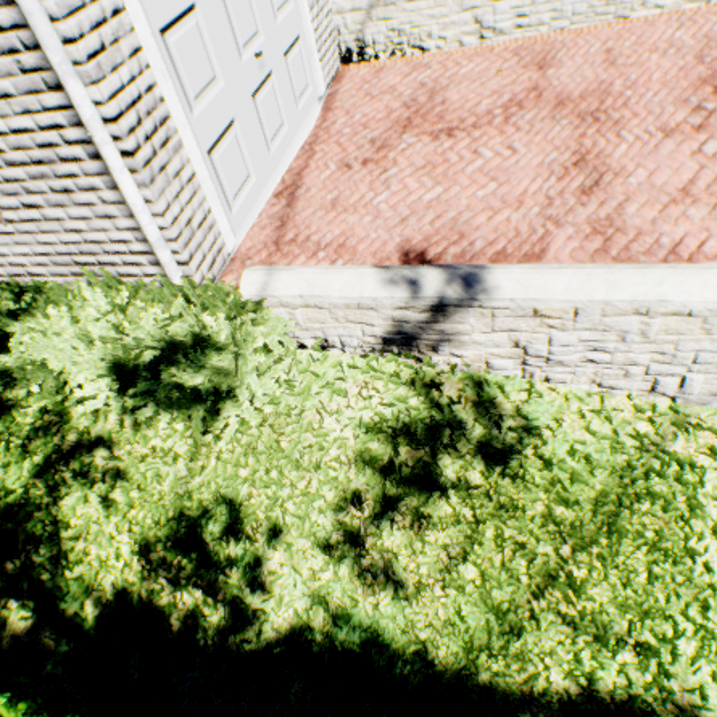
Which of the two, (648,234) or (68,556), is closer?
(68,556)

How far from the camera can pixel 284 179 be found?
5919mm

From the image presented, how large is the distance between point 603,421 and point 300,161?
4.42 meters

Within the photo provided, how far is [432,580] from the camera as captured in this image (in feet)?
11.5

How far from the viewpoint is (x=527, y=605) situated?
10.7 feet

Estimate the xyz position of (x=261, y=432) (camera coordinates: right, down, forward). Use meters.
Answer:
(-0.77, 0.59, 4.03)

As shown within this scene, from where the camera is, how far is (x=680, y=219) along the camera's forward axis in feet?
15.3

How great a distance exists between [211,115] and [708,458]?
4.69m

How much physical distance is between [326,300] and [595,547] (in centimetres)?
250

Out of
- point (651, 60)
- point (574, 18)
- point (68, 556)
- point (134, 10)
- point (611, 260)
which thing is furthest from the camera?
point (574, 18)

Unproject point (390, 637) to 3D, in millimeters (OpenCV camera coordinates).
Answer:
(193, 1738, 3243)

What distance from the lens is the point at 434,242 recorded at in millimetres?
5058

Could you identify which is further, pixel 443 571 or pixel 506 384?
pixel 506 384

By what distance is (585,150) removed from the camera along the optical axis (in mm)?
5328

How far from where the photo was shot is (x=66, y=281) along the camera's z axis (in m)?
4.56

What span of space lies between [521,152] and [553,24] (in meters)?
2.39

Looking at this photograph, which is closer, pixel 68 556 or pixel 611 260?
pixel 68 556

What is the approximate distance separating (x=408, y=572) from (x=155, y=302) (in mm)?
2808

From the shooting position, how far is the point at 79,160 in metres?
3.51

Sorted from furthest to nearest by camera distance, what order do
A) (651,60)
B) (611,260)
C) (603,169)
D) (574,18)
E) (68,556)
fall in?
(574,18), (651,60), (603,169), (611,260), (68,556)

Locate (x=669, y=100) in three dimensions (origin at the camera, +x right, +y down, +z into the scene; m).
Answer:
(3.15, -2.62, 5.46)

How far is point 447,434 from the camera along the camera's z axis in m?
3.95

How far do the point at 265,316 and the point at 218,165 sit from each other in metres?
1.55
